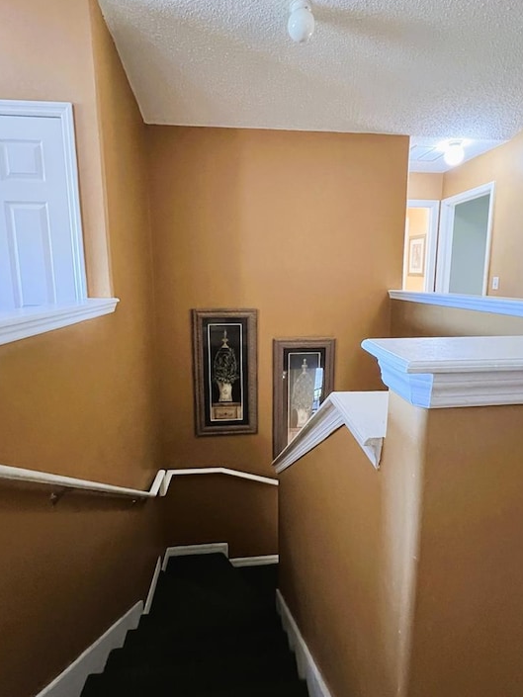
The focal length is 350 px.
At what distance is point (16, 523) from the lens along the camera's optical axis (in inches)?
40.3

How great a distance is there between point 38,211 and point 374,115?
241cm

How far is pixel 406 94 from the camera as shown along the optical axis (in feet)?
7.63

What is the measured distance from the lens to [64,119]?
1634 mm

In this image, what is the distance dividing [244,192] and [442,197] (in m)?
2.77

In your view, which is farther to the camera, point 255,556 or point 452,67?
point 255,556

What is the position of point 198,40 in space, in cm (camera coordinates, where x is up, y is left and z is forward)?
(176, 36, 190)

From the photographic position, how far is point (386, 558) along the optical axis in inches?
30.6

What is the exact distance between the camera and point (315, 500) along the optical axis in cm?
135

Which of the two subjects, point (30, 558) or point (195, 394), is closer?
point (30, 558)

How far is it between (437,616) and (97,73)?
2364 mm

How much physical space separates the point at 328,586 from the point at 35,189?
2.12 meters

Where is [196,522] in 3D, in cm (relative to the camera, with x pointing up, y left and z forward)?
(-159, 59, 337)

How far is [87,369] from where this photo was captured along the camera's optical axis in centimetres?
151

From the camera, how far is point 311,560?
143 cm

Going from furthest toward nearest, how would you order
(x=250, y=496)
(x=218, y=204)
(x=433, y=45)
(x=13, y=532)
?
(x=250, y=496) > (x=218, y=204) > (x=433, y=45) > (x=13, y=532)

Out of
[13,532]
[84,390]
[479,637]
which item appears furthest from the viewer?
[84,390]

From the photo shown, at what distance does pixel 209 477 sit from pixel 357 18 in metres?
3.42

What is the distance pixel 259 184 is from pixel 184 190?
61 centimetres

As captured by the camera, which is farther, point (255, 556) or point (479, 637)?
point (255, 556)

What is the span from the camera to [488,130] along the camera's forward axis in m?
2.72

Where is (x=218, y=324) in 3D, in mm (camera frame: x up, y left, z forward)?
(213, 359, 3011)

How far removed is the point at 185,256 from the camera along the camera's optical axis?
113 inches
